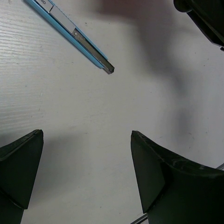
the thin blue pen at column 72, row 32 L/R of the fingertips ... left
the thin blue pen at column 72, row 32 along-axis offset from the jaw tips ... 0.13 m
